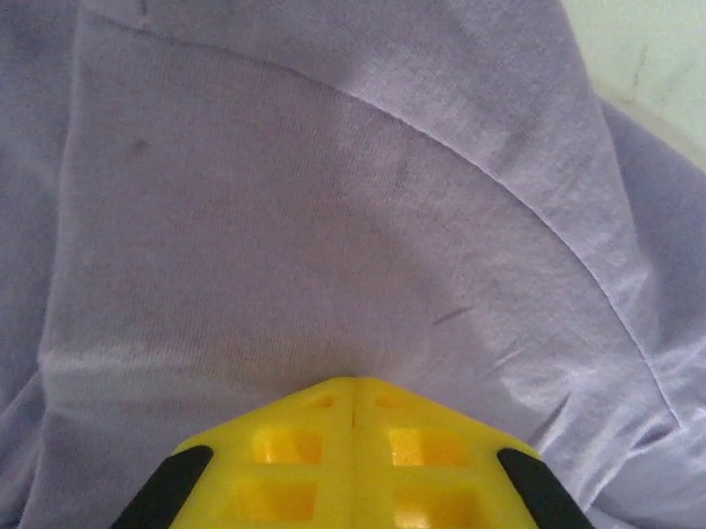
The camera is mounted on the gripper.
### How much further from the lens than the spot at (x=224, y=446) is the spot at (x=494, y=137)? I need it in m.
~0.025 meters

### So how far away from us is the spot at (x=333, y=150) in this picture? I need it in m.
~0.081 meters

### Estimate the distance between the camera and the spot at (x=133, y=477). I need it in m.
~0.092 meters

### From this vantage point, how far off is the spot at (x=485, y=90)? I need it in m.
~0.086 meters

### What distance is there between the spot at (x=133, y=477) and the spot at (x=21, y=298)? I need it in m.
~0.044 meters

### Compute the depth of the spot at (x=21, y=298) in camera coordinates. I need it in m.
~0.079 meters

